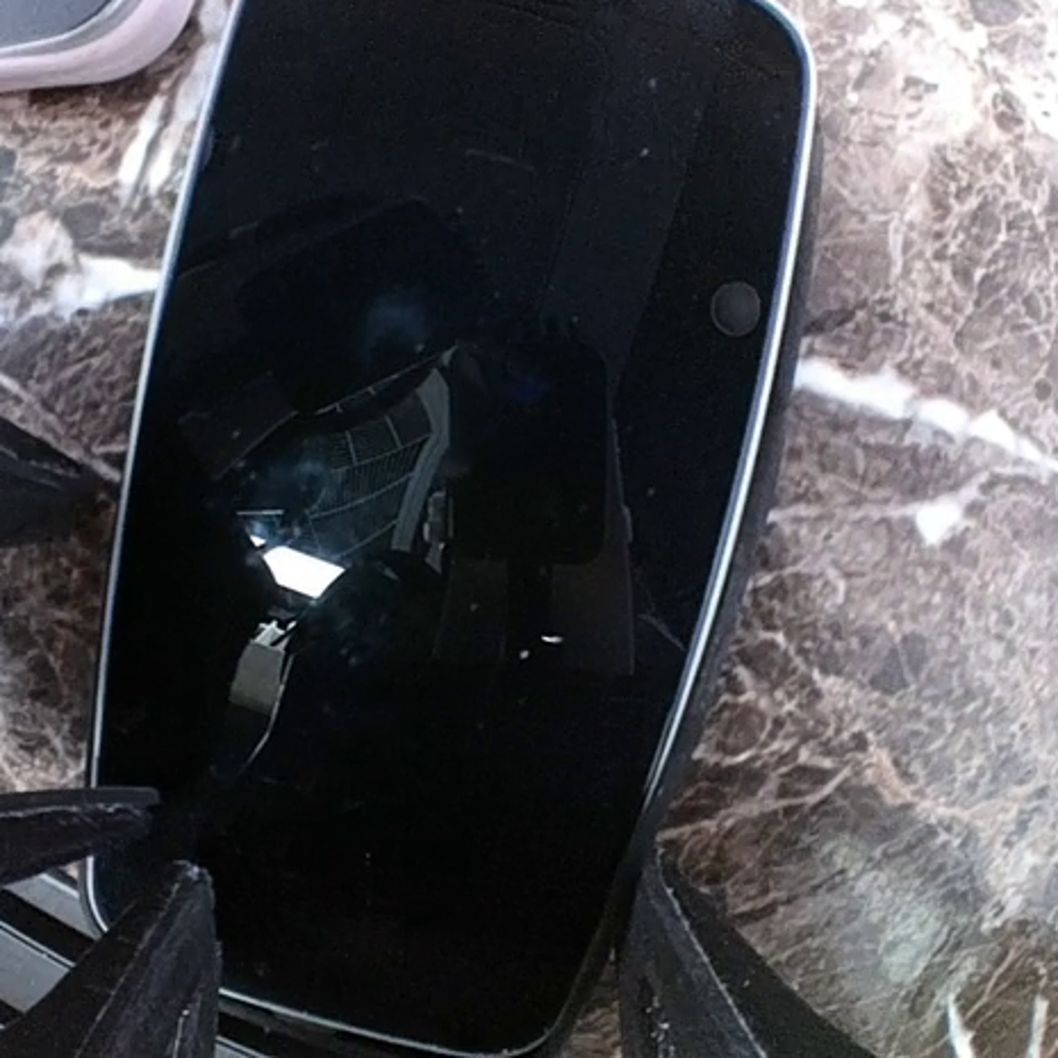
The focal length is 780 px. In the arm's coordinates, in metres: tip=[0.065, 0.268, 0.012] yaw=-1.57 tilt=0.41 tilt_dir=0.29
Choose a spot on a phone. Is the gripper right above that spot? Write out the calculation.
Phone: pixel (469, 362)
Going straight down, the gripper lands at: (419, 906)
Error right in the image ≈ 0.006 m
Error up in the image ≈ 0.070 m
Image right, in the arm's axes = (cos(yaw), sin(yaw)) = (cos(-1.57), sin(-1.57)) = (0.001, -1.000)
Image up, in the arm's axes = (-sin(yaw), cos(yaw)) = (1.000, 0.001)
Move = error right * image right + error up * image up = 0.006 * (0.001, -1.000) + 0.070 * (1.000, 0.001) = (0.070, -0.006) m
Target = tip + move = (0.065, 0.268) + (0.070, -0.006) = (0.135, 0.262) m
Length of the move = sqrt(0.070^2 + (-0.006)^2) = 0.070 m
Lined up (within 0.02 m)? 0.070 >= 0.02, so no
